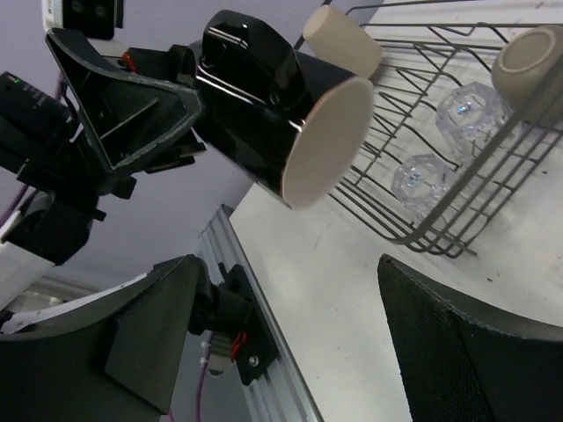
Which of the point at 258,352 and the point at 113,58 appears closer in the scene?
the point at 113,58

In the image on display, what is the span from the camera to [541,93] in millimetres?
219

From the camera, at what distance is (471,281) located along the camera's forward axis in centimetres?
31.0

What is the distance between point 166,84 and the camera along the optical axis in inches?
7.66

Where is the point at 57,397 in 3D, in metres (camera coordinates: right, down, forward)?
(-0.043, 0.034, 0.063)

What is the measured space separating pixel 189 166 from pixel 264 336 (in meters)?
0.380

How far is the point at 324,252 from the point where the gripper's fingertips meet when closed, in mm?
324

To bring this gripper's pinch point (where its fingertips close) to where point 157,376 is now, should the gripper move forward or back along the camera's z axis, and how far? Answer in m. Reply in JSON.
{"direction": "back", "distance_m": 0.042}

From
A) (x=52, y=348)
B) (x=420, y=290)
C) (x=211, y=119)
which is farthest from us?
(x=211, y=119)

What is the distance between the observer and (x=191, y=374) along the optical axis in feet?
1.892

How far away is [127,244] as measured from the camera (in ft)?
2.367

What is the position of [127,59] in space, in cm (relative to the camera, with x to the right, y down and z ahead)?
(-11.2, -10.9, 23.8)

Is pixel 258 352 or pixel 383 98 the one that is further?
pixel 383 98

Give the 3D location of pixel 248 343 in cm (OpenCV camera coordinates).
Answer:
(-5.6, 17.9, 48.6)

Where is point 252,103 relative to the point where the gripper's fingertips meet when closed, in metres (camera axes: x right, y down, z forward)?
(-0.017, -0.075, 0.024)

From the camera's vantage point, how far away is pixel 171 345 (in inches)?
4.75

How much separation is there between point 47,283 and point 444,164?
2.329 feet

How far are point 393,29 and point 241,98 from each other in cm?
50.1

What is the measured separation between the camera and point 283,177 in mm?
174

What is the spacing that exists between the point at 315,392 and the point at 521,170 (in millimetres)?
312

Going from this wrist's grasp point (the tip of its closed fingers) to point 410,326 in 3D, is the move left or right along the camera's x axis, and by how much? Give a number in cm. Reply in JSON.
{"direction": "right", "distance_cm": 4.1}

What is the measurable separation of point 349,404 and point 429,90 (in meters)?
0.388

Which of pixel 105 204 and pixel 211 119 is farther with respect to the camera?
pixel 105 204

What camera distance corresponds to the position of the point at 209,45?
0.585 feet

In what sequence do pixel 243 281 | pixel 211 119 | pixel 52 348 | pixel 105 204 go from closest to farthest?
pixel 52 348
pixel 211 119
pixel 243 281
pixel 105 204

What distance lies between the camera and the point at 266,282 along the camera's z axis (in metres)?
0.537

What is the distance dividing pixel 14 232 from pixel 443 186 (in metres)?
0.370
